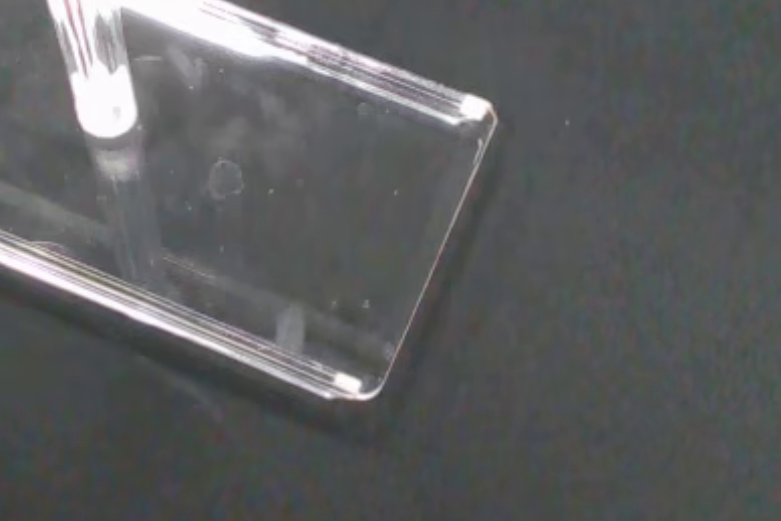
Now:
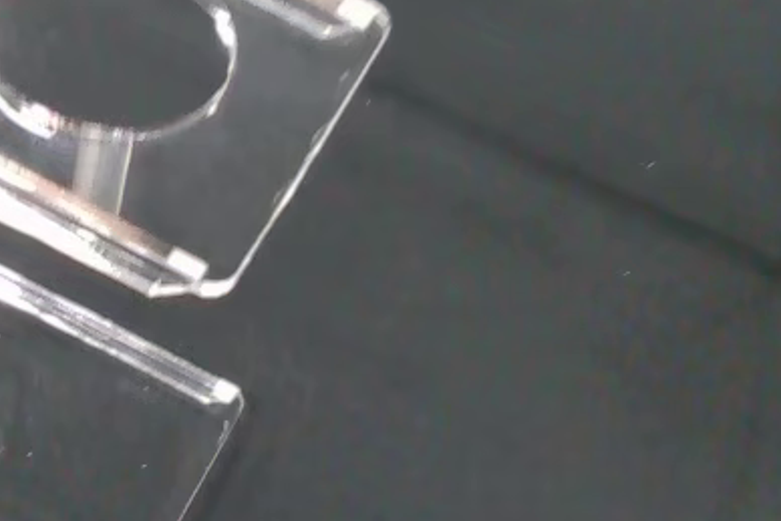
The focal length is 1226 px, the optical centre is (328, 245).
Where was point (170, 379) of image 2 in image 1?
[411, 101]
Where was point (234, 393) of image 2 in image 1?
[485, 108]
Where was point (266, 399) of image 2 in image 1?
[518, 117]
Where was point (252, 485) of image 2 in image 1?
[517, 206]
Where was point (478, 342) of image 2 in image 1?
[764, 27]
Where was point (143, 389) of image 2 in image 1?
[384, 113]
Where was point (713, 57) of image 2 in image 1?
out of view
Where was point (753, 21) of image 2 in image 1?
out of view
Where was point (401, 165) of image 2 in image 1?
out of view
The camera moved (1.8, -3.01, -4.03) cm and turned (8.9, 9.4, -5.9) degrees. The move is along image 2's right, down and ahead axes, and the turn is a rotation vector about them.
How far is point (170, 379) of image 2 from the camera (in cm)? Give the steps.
Same point in image 1: (411, 101)
Lens distortion: small
Without the rotation = (411, 101) rotated by (-8.9, -9.4, 5.9) degrees = (214, 291)
Shift in y = 291 - 379 = -88 px
Pixels from centre = 291 - 245 = 46 px
Depth = (focal length * move down - pixels from centre * move ahead) / shift = (1226 * (-3.01) - 46 * (-4.03)) / (-88) = (-3690.26 - (-185.38)) / (-88) = -3504.88 / (-88) = 39.8 cm
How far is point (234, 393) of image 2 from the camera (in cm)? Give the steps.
Same point in image 1: (485, 108)
Lens distortion: small
Without the rotation = (485, 108) rotated by (-8.9, -9.4, 5.9) degrees = (286, 306)
Shift in y = 306 - 393 = -87 px
Pixels from centre = 306 - 245 = 61 px
Depth = (focal length * move down - pixels from centre * move ahead) / shift = (1226 * (-3.01) - 61 * (-4.03)) / (-87) = (-3690.26 - (-245.83)) / (-87) = -3444.43 / (-87) = 39.6 cm
